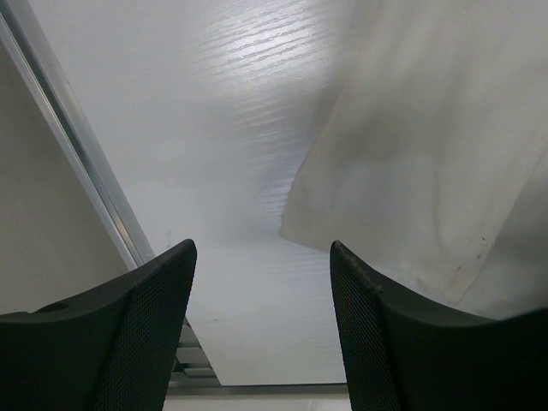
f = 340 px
The distance separating the cloth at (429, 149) from the fingertips is 10.7 centimeters.
